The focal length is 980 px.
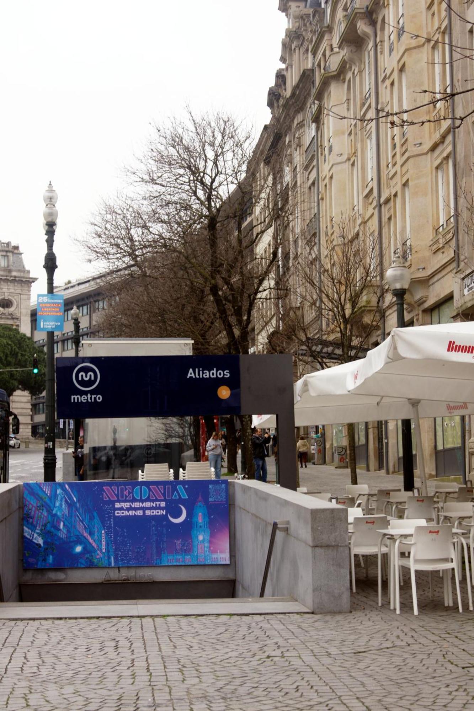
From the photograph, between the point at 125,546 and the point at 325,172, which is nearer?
the point at 125,546

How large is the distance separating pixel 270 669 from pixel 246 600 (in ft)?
10.6

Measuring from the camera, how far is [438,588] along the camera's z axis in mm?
11406

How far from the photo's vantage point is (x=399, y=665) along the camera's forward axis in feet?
23.8

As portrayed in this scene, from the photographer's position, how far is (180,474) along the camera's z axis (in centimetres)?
2116

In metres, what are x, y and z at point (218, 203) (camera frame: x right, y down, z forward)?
(-0.58, -4.84, 31.27)

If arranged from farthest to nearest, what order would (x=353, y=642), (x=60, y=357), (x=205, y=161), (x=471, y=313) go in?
(x=205, y=161) → (x=471, y=313) → (x=60, y=357) → (x=353, y=642)

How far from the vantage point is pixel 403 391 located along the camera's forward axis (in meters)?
14.5

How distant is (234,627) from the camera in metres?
8.98

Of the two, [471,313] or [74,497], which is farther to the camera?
[471,313]

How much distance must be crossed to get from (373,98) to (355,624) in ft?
102

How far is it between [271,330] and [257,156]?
53.0 ft

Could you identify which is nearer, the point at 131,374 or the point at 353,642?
the point at 353,642

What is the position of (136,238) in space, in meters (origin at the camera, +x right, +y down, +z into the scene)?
(-3.36, -3.90, 32.62)

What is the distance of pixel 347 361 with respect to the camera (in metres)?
25.5

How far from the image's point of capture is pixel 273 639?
8328 mm

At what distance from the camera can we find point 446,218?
29609 mm

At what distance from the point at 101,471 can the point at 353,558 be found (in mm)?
9549

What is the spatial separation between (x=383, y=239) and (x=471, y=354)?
26.6 metres

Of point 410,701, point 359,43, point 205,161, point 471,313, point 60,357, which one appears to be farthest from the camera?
point 359,43

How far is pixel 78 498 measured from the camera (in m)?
15.3

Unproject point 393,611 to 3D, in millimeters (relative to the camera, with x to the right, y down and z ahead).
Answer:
(1571, 2563, 9828)

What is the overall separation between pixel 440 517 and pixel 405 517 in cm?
69
